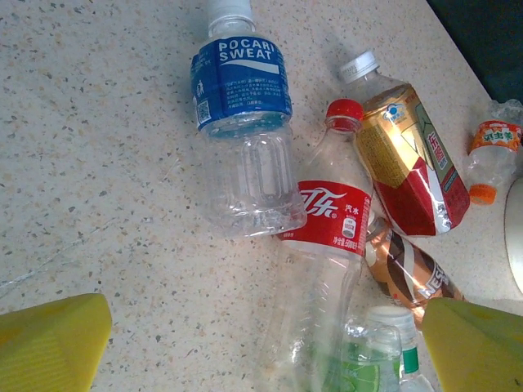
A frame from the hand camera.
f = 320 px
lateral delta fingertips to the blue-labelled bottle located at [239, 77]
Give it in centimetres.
left by 1.7
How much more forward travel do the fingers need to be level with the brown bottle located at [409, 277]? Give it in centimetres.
14.9
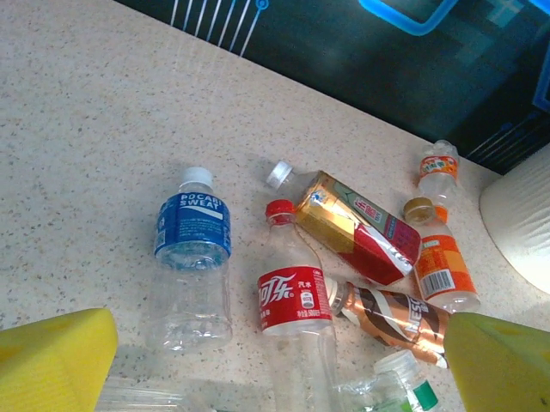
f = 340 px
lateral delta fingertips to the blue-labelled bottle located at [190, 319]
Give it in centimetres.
left by 6.0
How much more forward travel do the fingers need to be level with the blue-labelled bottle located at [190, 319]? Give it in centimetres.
9.7
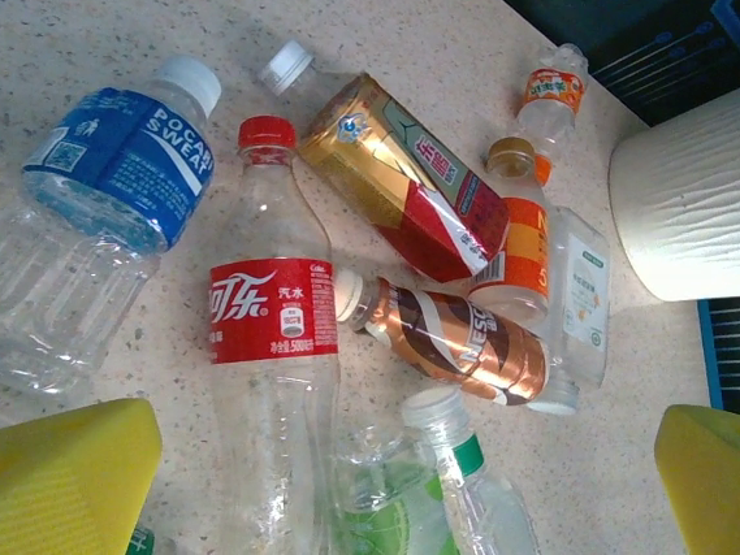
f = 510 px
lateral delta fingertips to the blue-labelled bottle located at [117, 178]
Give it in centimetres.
left by 11.0
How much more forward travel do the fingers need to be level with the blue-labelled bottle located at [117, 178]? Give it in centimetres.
11.2
